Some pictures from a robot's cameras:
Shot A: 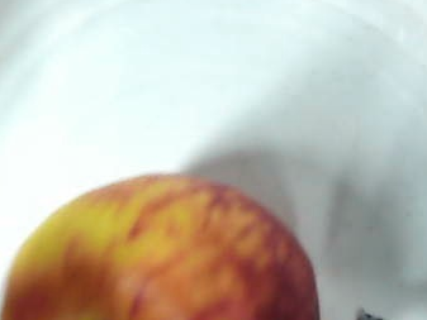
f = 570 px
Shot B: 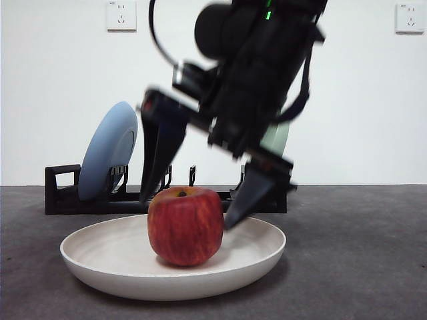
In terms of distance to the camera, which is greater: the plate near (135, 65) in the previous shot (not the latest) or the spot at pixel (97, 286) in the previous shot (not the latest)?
I think the plate near (135, 65) in the previous shot (not the latest).
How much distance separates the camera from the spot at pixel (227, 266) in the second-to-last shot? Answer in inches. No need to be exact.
It's roughly 4 inches from the lens.
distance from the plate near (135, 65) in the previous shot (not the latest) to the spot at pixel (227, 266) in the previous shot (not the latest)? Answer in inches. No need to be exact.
Around 3 inches, point to point.
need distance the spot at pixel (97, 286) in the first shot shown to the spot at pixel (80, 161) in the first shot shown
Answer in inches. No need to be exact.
About 3 inches apart.
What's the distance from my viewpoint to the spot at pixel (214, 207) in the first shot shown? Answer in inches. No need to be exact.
Roughly 5 inches.
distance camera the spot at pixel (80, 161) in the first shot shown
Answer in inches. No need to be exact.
7 inches.
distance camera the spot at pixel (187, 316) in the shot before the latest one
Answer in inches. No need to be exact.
Close to 4 inches.
